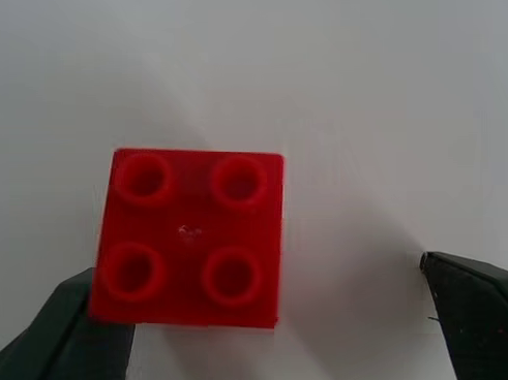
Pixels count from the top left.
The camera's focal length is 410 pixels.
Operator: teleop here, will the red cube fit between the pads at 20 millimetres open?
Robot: No.
